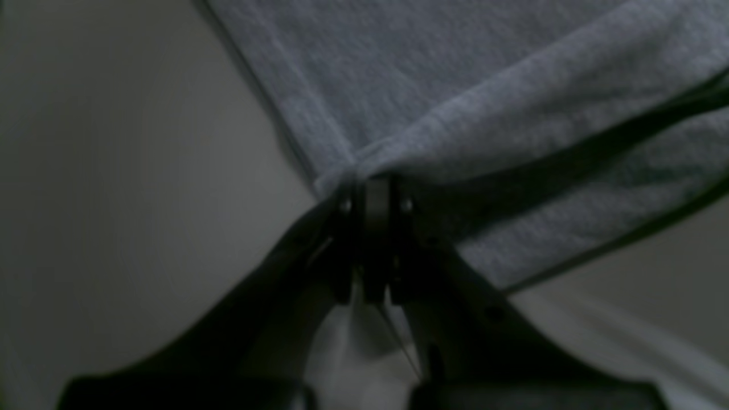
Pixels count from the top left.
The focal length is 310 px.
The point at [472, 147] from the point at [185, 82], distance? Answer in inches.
6.2 inches
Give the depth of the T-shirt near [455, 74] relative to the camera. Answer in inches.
5.5 inches
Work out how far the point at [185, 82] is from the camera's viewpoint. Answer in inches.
6.7 inches
